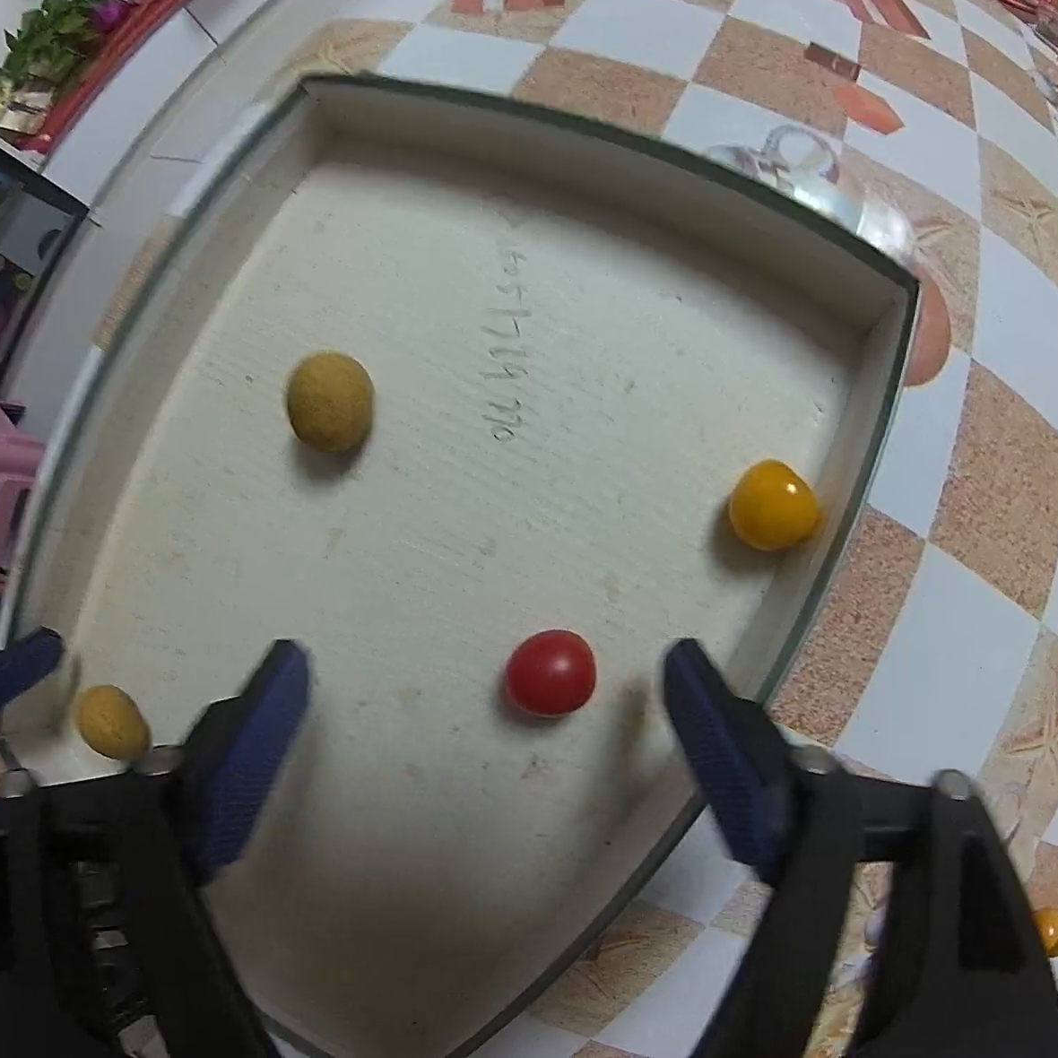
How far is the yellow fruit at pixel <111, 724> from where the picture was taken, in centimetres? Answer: 14.3 centimetres.
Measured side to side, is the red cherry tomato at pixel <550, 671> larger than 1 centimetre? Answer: Yep.
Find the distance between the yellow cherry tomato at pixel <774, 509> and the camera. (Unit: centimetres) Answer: 11.5 centimetres.
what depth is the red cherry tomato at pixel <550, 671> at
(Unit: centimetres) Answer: 12.0 centimetres.
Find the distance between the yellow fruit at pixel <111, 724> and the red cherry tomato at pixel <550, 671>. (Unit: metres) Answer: 0.146 metres.
